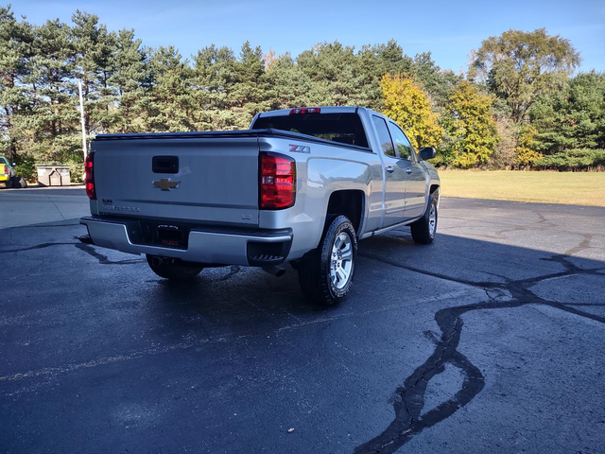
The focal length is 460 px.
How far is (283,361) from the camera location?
320 centimetres

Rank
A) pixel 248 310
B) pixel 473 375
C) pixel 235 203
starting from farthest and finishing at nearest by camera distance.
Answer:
pixel 248 310, pixel 235 203, pixel 473 375

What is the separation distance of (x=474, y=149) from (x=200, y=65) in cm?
3092

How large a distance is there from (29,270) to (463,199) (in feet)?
51.4

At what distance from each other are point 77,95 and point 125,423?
133 ft

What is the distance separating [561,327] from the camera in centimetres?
389

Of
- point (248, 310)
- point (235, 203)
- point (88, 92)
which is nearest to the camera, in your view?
point (235, 203)

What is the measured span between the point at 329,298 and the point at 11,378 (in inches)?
99.0

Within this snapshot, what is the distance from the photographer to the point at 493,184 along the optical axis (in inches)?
1064

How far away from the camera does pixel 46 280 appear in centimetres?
535

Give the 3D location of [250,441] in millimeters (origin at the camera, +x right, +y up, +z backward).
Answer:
(-256, -1064, -2283)

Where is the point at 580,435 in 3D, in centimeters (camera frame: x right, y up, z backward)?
(142, -106, -234)

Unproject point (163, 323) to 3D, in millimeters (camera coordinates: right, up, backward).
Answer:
(-1189, -827, -3920)

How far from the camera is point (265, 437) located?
2.31m

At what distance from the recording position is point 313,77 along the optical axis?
2055 inches

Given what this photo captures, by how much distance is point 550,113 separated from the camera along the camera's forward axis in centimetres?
5009

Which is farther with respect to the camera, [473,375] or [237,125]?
[237,125]

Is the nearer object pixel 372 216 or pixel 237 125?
pixel 372 216

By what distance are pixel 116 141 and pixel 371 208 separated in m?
2.72

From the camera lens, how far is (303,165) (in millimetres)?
3686

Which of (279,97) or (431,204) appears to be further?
(279,97)

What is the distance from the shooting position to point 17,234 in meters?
8.59

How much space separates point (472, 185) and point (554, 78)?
135ft
